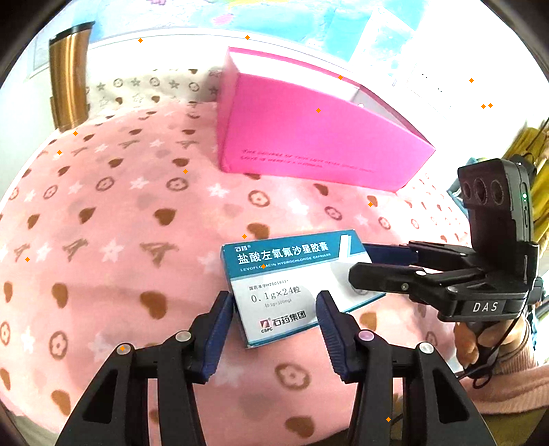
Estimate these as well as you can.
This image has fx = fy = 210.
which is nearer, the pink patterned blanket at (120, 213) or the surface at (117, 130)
the pink patterned blanket at (120, 213)
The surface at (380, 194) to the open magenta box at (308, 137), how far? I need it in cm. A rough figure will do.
about 15 centimetres
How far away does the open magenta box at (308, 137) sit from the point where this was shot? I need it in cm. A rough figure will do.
about 19 centimetres
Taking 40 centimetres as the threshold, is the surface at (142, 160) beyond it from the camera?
nope
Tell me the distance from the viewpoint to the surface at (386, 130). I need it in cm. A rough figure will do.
about 19 centimetres
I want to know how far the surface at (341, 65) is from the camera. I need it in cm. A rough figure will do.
about 32 centimetres
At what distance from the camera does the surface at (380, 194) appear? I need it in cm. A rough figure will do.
about 27 centimetres
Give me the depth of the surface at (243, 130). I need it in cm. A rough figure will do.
about 17 centimetres
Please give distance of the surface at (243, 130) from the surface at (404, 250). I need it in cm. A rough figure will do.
about 18 centimetres
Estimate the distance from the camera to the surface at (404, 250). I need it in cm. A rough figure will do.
about 16 centimetres
